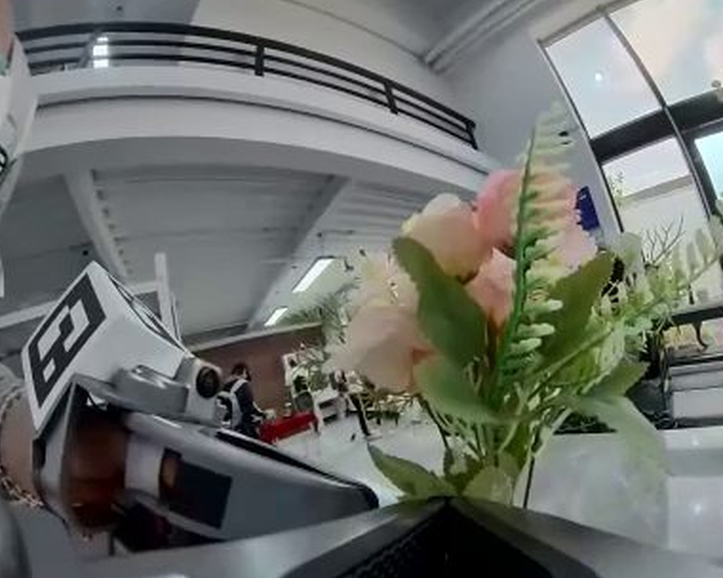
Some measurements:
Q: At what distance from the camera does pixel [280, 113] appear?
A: About 1.87m.
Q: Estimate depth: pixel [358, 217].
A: Pixel [358, 217] sits about 3.58m away.
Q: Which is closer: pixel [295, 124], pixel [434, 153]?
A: It looks like pixel [295, 124] is nearer.
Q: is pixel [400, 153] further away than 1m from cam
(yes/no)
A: Yes.
